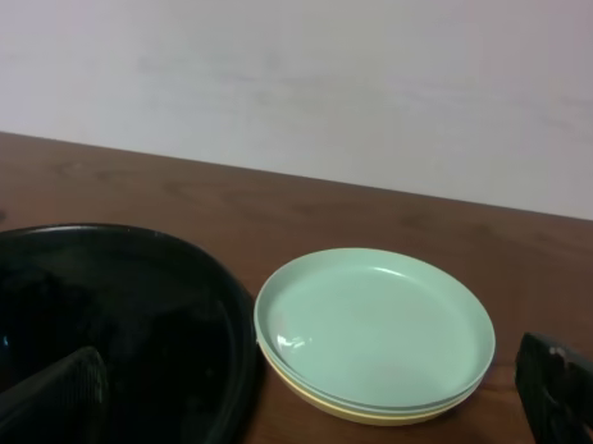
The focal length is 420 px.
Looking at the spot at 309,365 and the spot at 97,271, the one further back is the spot at 97,271.
